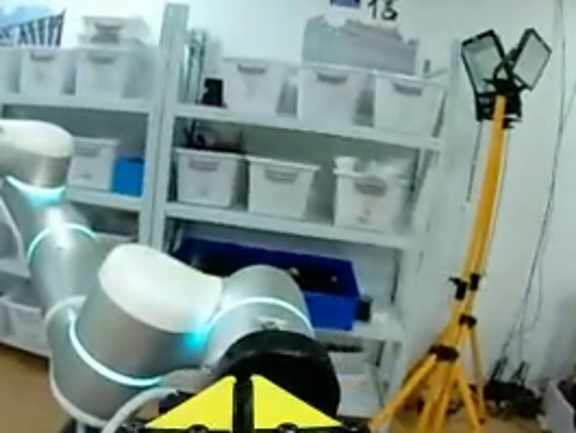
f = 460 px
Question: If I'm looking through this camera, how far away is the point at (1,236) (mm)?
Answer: ~2017 millimeters

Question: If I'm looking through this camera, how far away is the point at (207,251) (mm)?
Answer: ~2307 millimeters

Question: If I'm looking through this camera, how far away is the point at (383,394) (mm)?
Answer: ~2143 millimeters

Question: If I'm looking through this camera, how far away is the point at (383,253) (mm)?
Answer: ~2410 millimeters

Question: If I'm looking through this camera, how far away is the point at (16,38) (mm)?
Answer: ~2272 millimeters

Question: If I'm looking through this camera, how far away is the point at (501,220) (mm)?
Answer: ~2336 millimeters

